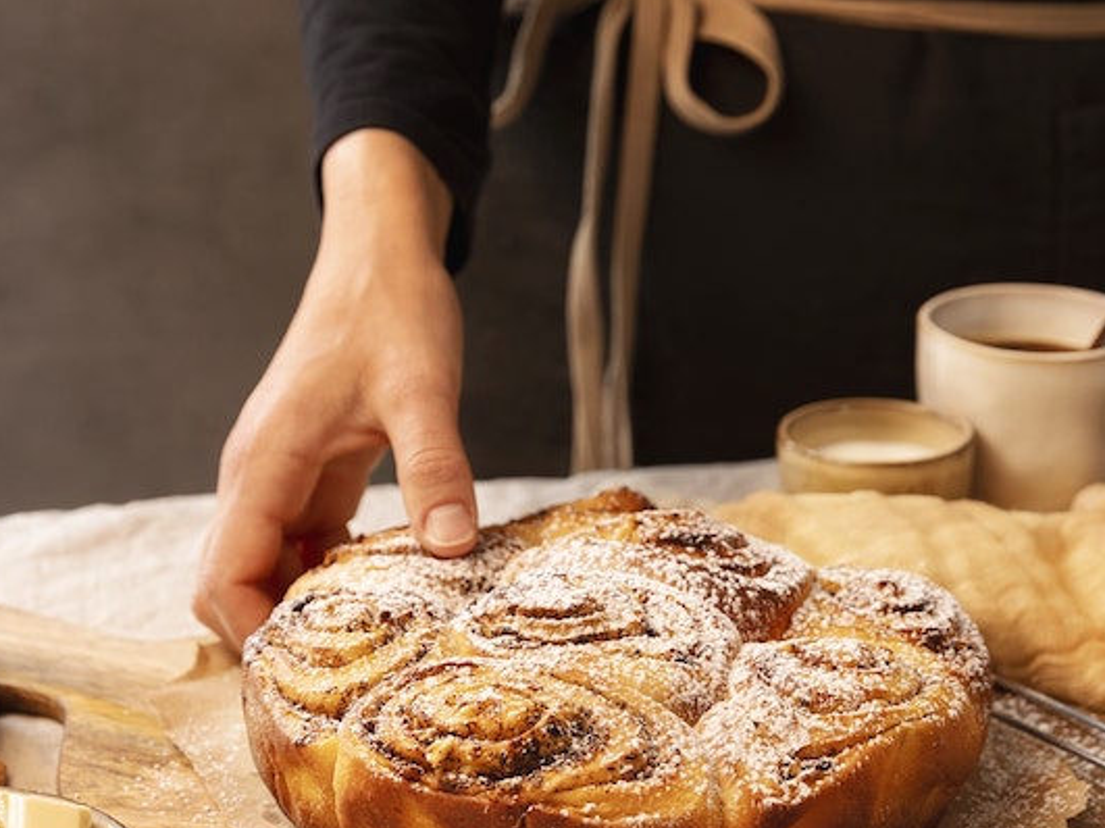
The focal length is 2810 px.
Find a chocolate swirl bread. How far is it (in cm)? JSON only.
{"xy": [612, 714], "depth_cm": 77.9}
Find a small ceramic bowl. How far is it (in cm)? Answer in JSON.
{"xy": [875, 448], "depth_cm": 101.9}
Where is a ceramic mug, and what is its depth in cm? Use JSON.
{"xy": [1043, 390], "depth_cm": 98.8}
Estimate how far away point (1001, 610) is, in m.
0.905
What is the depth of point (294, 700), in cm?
81.0
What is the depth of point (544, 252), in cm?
123.0
